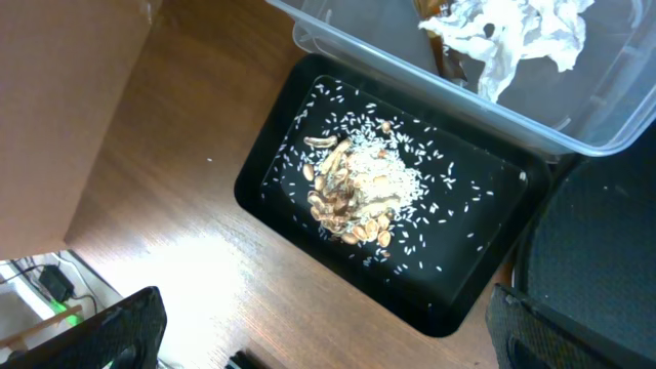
For alignment with the white tissue, how should the TCP move across and up or down in its own frame? In centimeters, please. Use signs: + is right and up.

+17.8, +7.2

Which side would I find the black tray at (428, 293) on relative to my fingers, left or right?

right

How far into the scene is the black tray, counting from the camera? In centimeters, please.

34.2

